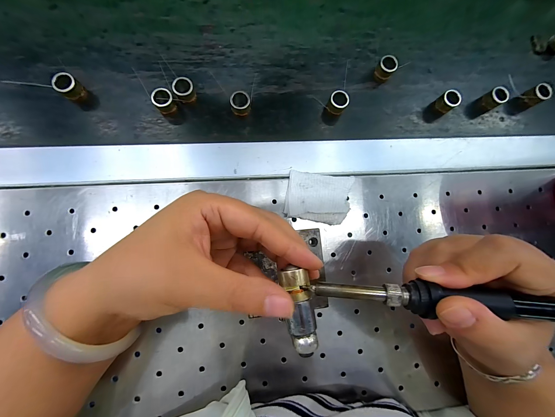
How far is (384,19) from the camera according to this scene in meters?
0.300

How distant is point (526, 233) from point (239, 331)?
1.117 feet

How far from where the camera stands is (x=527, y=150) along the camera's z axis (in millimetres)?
289

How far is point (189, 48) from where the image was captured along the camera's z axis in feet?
0.892

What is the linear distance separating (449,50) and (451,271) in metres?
0.313

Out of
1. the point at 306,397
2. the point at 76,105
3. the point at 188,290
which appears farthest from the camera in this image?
the point at 76,105

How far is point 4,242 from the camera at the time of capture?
0.230 meters

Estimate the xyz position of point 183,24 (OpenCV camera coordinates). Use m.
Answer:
(-0.109, -0.212, 0.276)

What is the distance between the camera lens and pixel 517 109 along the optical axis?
0.990 ft

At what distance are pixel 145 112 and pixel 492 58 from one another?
438 mm

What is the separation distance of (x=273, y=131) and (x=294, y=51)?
0.338 ft

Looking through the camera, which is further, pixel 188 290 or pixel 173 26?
pixel 173 26

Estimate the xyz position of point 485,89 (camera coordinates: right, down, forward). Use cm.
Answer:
(25.9, -14.8, 29.6)

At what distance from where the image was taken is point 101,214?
0.239 m

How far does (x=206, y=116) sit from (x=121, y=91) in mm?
96

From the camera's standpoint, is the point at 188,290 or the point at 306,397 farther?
the point at 306,397

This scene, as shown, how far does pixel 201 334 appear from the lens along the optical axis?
0.765 feet

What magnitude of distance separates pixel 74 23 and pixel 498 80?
512 mm

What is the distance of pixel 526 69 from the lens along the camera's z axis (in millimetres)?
310

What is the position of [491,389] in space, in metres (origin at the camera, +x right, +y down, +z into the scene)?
(0.172, 0.146, 0.191)

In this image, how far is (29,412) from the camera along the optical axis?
14.3 cm

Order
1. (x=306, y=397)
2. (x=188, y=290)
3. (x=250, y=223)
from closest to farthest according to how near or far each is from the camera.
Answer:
(x=188, y=290) → (x=250, y=223) → (x=306, y=397)

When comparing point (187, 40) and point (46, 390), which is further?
point (187, 40)
